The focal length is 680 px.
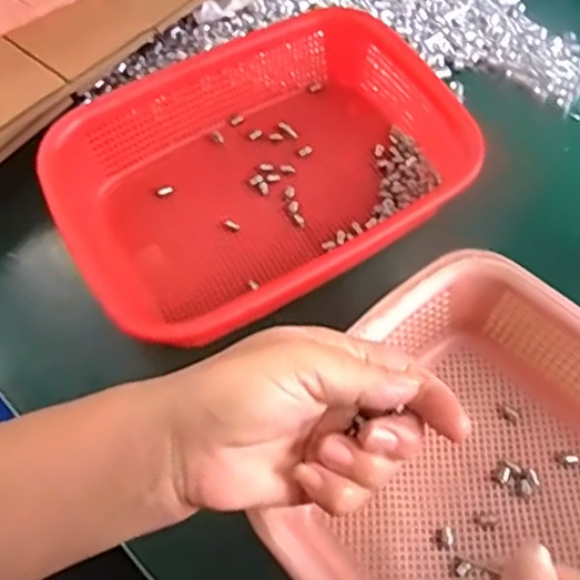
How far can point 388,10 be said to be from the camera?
0.619 m

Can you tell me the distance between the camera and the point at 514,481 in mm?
432

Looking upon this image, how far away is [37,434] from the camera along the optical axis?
32.2cm

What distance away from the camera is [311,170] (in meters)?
0.545

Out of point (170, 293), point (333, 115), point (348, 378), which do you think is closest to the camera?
point (348, 378)

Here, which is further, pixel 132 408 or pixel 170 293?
pixel 170 293

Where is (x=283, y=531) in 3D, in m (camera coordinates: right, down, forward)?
(-0.002, 0.121, 0.366)

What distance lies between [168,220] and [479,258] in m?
0.246

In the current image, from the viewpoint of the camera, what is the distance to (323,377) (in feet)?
1.009

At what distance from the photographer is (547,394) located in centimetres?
45.8

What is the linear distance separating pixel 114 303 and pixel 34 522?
147 millimetres

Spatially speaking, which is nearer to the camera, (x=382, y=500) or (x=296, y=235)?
(x=382, y=500)

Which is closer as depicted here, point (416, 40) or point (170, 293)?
point (170, 293)

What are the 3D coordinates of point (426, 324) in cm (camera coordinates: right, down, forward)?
(8.9, 2.1, 44.1)

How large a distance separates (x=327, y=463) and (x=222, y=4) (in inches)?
18.43

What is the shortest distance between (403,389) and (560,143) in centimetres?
35.5

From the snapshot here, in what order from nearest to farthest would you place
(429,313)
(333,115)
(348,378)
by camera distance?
1. (348,378)
2. (429,313)
3. (333,115)

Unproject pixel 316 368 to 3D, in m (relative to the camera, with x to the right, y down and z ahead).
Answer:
(0.012, 0.034, 0.306)

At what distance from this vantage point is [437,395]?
0.318 m

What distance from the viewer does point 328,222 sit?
52.4cm

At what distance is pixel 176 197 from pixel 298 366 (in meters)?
0.278

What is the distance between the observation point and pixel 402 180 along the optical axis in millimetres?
533

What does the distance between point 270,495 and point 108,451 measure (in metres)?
0.074
